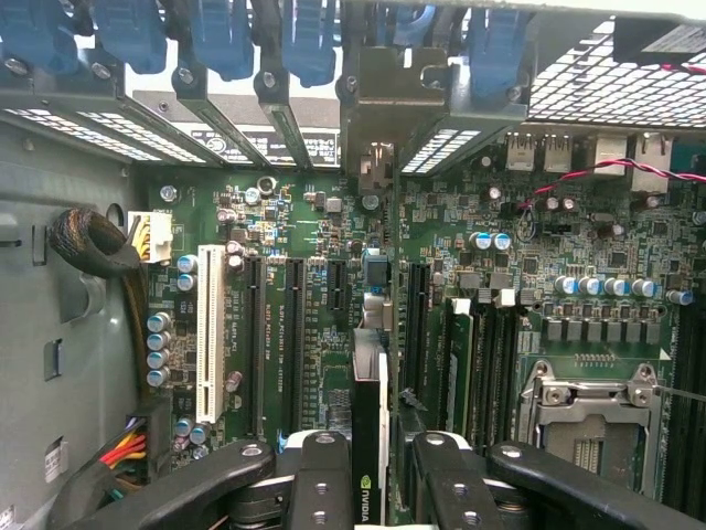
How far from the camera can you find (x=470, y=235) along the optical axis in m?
0.220

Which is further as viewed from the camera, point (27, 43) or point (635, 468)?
point (635, 468)

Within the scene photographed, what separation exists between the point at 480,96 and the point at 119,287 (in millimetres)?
179

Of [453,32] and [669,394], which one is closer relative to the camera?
[453,32]

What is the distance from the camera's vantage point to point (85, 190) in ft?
0.573

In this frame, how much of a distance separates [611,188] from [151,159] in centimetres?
22.4

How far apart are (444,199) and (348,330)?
0.082 meters

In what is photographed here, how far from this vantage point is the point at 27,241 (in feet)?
0.472

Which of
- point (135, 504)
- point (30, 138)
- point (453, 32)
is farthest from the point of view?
point (30, 138)

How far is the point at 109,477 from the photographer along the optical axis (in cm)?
17.5

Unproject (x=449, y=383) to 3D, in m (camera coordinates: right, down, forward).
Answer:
(0.049, 0.057, 0.217)

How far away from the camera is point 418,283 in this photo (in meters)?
0.216

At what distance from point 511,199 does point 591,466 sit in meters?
0.148

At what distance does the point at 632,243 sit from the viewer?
22.2 cm

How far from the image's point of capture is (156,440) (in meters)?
0.203

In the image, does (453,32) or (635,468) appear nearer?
(453,32)

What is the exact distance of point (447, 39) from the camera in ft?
0.329

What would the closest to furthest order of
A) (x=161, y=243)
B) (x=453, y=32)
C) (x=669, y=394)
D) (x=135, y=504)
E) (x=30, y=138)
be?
(x=135, y=504), (x=453, y=32), (x=30, y=138), (x=161, y=243), (x=669, y=394)

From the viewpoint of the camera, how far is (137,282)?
0.209m

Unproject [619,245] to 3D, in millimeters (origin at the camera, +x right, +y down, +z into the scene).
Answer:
(138, -13, 222)

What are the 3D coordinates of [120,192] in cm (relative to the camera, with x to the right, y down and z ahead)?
(-10.8, -3.6, 20.1)

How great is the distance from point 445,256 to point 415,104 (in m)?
0.124

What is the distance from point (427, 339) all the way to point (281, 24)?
0.163 meters
